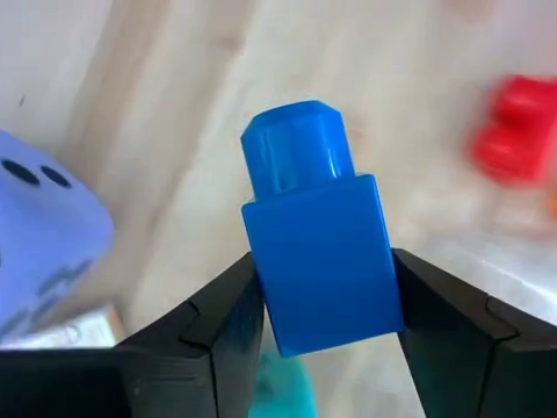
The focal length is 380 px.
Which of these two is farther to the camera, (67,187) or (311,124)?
(67,187)

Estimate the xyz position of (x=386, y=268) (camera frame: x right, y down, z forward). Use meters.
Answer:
(0.025, 0.014, 0.085)

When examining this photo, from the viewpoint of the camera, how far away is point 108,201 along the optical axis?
222mm

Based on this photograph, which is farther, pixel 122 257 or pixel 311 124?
pixel 122 257

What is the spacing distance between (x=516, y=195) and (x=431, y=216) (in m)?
0.061

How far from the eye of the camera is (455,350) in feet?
0.224

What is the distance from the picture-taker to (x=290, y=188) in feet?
0.292

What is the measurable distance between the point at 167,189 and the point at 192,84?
0.063 meters

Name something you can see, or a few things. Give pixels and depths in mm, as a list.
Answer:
- dark-blue plastic brick (317, 226): 85 mm

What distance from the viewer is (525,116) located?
21.2 centimetres

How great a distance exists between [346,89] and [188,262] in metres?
0.141

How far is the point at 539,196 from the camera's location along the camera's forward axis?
24.1cm

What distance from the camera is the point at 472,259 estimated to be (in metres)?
0.239

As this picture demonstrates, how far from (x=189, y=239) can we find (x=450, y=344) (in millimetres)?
178

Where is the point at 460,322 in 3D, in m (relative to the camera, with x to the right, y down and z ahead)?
(0.033, 0.020, 0.066)

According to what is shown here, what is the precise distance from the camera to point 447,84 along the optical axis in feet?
0.764

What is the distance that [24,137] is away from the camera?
0.217 meters
